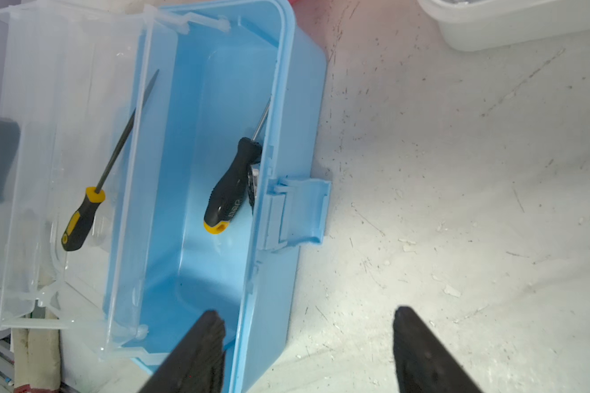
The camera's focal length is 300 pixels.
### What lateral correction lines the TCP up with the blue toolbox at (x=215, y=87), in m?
With respect to the gripper tips, the lateral displacement of the blue toolbox at (x=215, y=87) is 0.09 m left.

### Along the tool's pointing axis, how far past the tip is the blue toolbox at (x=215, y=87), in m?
Counting only the direction the gripper points, the blue toolbox at (x=215, y=87) is ahead of the jaw tips by 0.24 m.

